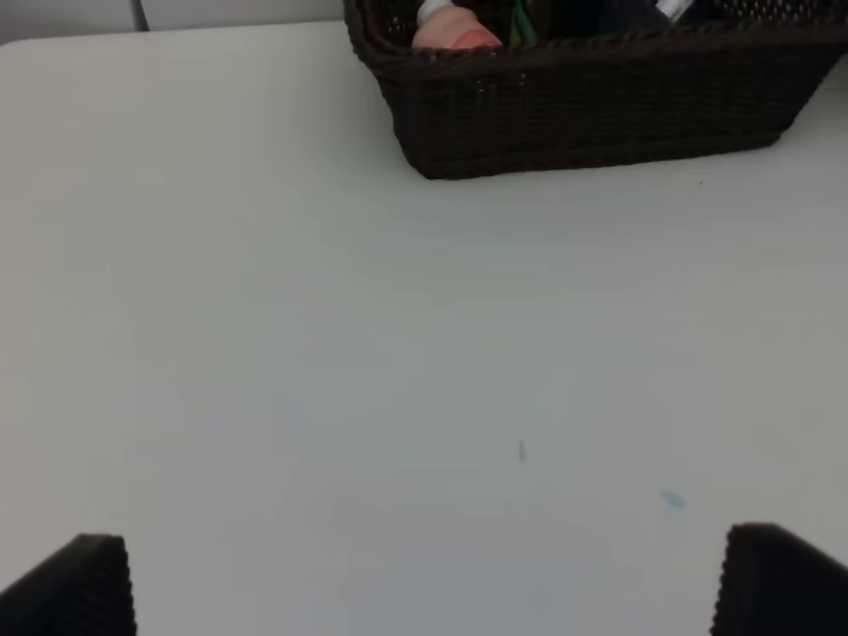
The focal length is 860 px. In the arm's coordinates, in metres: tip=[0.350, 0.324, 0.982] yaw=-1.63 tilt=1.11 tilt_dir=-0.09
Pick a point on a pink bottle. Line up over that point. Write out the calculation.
Pink bottle: at (450, 29)
Where the gripper would land: below the image
Error right in the image ≈ 0.037 m
Error up in the image ≈ 0.394 m
Image right, in the arm's axes = (cos(yaw), sin(yaw)) = (cos(-1.63), sin(-1.63)) = (-0.059, -0.998)
Image up, in the arm's axes = (-sin(yaw), cos(yaw)) = (0.998, -0.059)
Move = error right × image right + error up × image up = 0.037 × (-0.059, -0.998) + 0.394 × (0.998, -0.059) = (0.391, -0.060) m
New position = tip + move = (0.350, 0.324) + (0.391, -0.060) = (0.741, 0.264) m
Length of the move = √(0.391² + (-0.060)²) = 0.396 m
Lined up before the move (within 0.02 m)? 0.396 ≥ 0.02, so no
